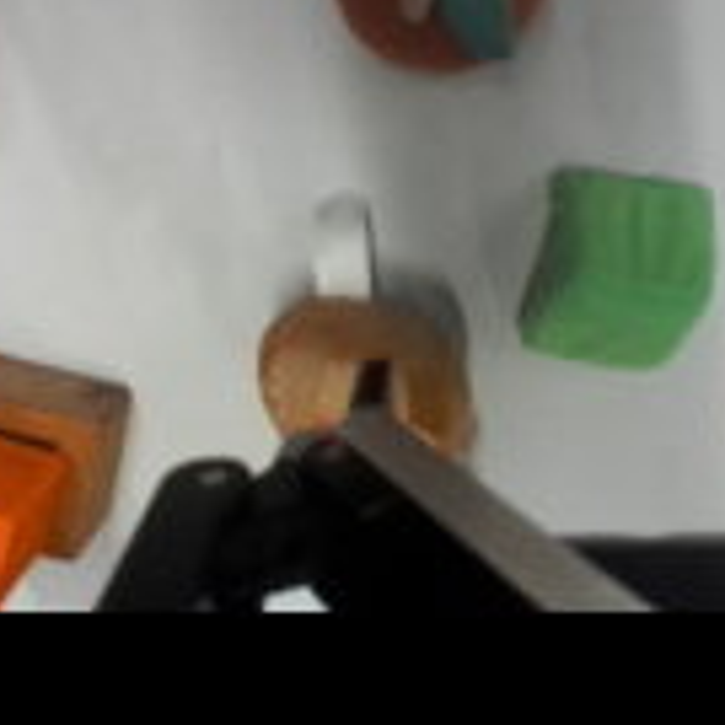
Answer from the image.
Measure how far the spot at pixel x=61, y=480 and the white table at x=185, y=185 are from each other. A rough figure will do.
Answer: 16 centimetres
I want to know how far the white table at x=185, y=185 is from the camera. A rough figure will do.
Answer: 33 centimetres
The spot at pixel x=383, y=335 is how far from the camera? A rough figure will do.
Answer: 29 centimetres
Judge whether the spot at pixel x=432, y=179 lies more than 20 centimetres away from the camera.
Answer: yes
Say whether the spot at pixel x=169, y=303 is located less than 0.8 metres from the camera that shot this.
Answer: yes
